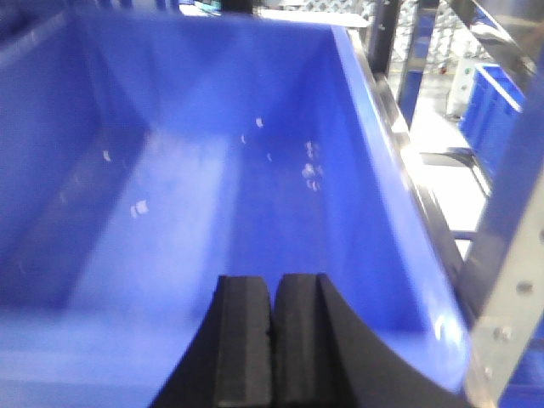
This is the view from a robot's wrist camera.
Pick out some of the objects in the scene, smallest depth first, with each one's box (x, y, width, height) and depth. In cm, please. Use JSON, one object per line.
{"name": "blue plastic bin", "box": [0, 11, 469, 397], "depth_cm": 55.3}
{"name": "blue plastic bin", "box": [459, 64, 65, 114], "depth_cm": 89.4}

